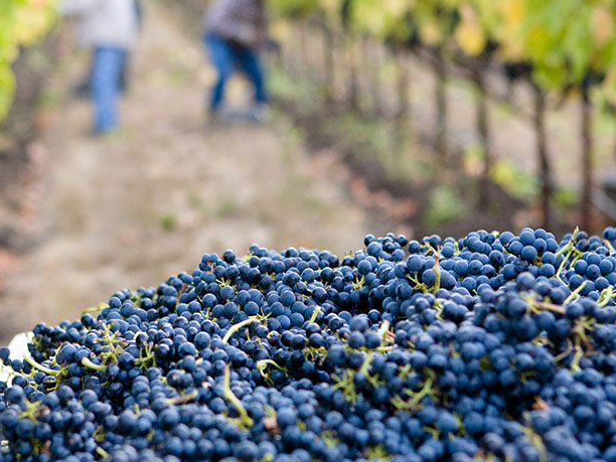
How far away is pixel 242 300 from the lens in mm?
1434

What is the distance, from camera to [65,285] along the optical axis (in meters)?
5.08

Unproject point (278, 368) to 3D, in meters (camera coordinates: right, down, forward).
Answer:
(-0.05, 0.22, 1.29)

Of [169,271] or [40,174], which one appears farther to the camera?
[40,174]

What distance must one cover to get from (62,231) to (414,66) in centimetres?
872

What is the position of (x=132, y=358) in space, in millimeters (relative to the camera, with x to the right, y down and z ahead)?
(-275, 200, 1257)

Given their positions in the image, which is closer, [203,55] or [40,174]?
[40,174]

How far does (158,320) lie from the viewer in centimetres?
143

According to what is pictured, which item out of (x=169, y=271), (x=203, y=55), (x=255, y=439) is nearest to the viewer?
(x=255, y=439)

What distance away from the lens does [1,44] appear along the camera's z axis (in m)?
5.53

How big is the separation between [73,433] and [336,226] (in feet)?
16.1

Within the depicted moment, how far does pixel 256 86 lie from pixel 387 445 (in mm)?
9352

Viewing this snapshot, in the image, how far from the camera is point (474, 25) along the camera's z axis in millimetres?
5808

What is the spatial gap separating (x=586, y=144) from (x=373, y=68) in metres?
5.55

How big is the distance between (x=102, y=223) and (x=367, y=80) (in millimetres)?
6986

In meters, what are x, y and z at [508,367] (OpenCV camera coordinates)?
(0.27, 0.18, 1.11)

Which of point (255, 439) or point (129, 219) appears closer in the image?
point (255, 439)

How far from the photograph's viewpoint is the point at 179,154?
8.30 metres

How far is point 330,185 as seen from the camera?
7.16m

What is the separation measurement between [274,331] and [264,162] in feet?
22.2

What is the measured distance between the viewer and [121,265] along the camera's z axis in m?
5.42

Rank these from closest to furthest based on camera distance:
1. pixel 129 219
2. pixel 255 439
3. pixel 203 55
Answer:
pixel 255 439 → pixel 129 219 → pixel 203 55

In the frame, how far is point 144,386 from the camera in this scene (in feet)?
3.97
